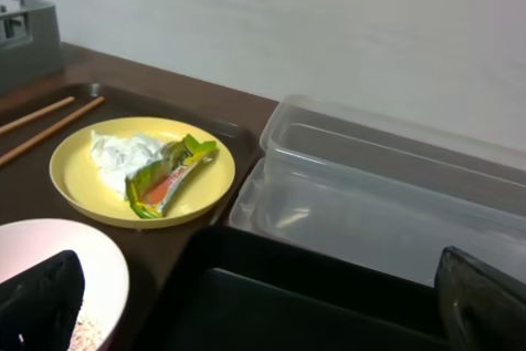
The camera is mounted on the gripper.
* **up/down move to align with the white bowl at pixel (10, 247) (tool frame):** 91 millimetres down
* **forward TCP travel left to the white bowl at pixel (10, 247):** 121 millimetres
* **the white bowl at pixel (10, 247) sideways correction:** 166 millimetres left
